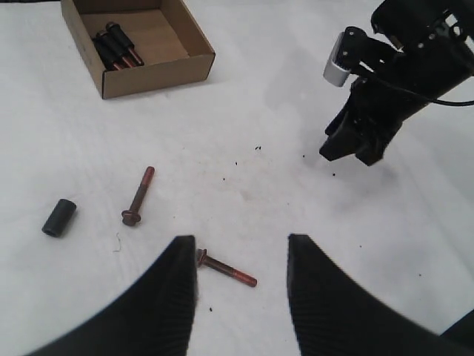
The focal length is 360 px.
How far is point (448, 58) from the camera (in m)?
0.32
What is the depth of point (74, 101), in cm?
44.2
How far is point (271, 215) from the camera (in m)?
0.45
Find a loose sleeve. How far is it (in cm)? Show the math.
Location: (59, 217)
Endpoints: (51, 213), (68, 223)
Size in pixels = √((68 - 51)² + (223 - 213)²) = 20 px
Physical size ≈ 1.8 cm
Distance from the camera = focal length × physical size / size in pixels = 360 × 1.8 / 20 = 32.4 cm
